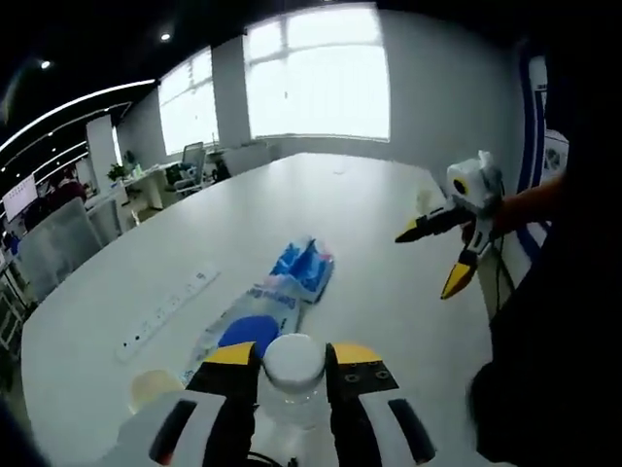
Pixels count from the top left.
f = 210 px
The actual distance between the paper cup near 154,387 and the white power strip near 167,311 is close to 217 millimetres.
The blue oval label near 248,326 is at a depth of 305 millimetres.
Measured from the camera, the paper cup near 154,387 is 149 millimetres away.
From where the picture was taken, the white table near 389,210 is about 624 millimetres away.
Measured from the camera, the farther of the spot at pixel 266,102 and the white power strip near 167,311 is the spot at pixel 266,102.
